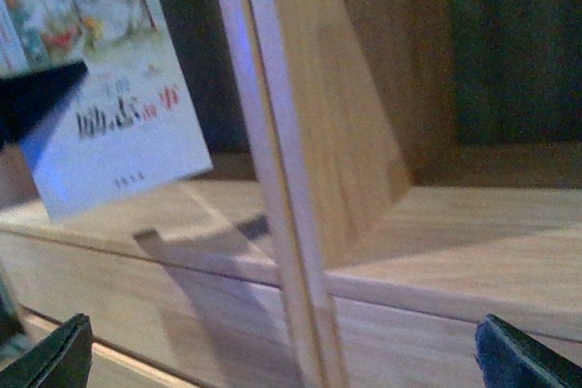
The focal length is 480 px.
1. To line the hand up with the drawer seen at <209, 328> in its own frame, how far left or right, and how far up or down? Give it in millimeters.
left by 40, down by 239
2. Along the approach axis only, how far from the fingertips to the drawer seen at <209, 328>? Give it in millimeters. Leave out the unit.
265
